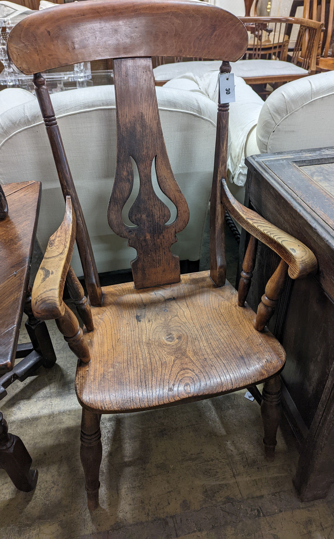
[INFO] distance the spot at pixel (15, 140) to the turned spindle at (215, 194): 476 millimetres
[INFO] farther one between the spot at pixel (132, 42) and the spot at pixel (15, 140): the spot at pixel (15, 140)
[INFO] the pierced splat range from camera: 952 millimetres
